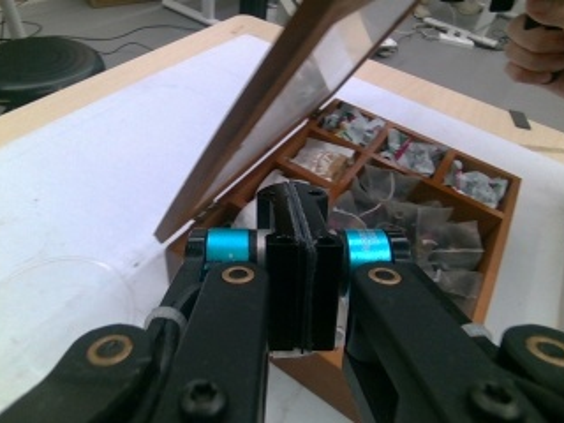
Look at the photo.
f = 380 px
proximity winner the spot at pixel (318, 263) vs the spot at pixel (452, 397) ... spot at pixel (452, 397)
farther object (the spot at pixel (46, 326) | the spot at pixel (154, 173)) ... spot at pixel (154, 173)
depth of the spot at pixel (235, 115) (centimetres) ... 15
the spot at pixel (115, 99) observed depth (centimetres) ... 44
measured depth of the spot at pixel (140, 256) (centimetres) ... 30
